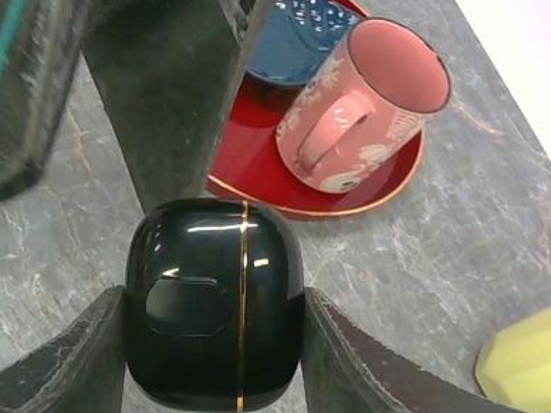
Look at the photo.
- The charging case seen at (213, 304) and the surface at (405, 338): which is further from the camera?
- The surface at (405, 338)
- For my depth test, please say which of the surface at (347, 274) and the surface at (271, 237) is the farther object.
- The surface at (347, 274)
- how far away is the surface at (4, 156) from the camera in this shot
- ~3.1 inches
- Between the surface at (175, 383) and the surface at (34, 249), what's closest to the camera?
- The surface at (175, 383)
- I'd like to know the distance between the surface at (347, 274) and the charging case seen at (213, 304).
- ~13.0 inches
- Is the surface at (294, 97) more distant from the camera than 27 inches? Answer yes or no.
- No
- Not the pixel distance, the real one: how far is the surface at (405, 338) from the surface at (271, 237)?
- ~13.3 inches
